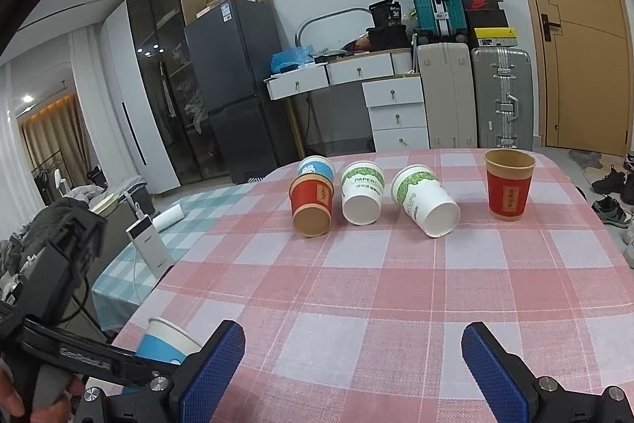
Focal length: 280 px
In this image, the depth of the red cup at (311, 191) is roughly 39.5 cm.
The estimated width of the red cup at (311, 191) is 5.9 cm.
